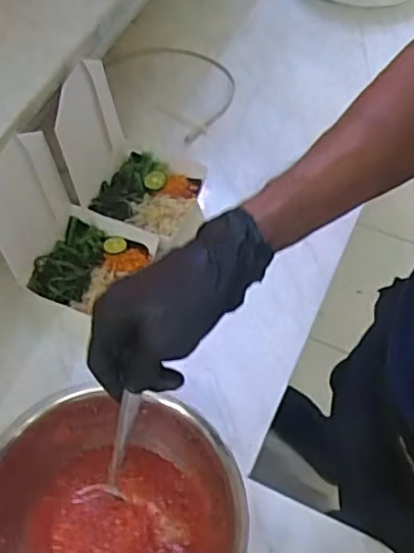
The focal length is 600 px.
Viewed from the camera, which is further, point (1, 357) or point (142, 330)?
point (1, 357)

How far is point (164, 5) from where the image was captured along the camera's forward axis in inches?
40.72

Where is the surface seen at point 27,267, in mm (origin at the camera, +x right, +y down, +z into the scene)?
(-208, -10, 682)

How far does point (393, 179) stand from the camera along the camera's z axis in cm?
40.4

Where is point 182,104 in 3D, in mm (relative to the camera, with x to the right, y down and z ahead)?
(-39, -256, 902)

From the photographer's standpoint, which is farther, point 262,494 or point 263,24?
point 263,24

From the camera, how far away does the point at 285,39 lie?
0.991 metres

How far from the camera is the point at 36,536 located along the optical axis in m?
0.574

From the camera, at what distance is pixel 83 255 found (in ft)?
2.381

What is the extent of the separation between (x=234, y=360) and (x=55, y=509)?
243 mm

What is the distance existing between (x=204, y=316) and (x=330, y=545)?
1.111 ft

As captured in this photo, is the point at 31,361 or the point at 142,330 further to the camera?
the point at 31,361

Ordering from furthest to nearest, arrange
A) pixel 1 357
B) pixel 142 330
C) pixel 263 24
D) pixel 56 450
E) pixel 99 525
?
pixel 263 24, pixel 1 357, pixel 56 450, pixel 99 525, pixel 142 330

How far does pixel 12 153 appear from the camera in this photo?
23.32 inches

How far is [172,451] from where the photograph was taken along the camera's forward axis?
617mm

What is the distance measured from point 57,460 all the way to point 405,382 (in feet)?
1.143

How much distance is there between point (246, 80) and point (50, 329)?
1.653 ft

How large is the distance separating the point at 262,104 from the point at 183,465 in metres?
0.560

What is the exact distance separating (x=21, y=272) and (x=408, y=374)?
432 millimetres

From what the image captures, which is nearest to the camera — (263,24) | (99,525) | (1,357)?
(99,525)

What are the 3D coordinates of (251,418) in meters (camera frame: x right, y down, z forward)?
(0.047, 0.155, 0.657)

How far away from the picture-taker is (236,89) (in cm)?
93.0

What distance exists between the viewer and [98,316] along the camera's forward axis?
0.383 meters
